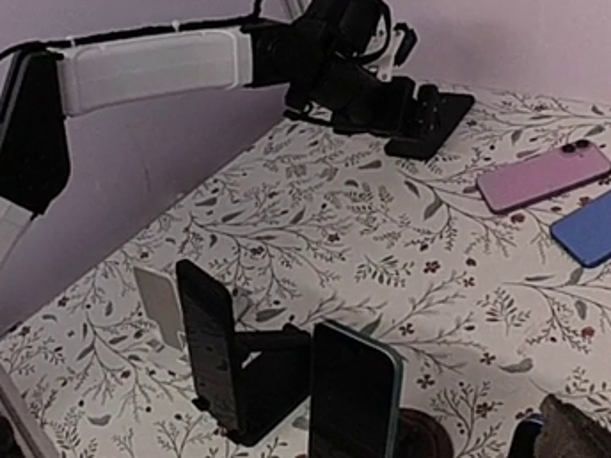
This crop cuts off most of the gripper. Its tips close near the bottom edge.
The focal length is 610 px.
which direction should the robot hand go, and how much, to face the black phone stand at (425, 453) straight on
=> right: 11.2 cm, down: 28.7 cm
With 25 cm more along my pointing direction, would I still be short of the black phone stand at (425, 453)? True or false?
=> false
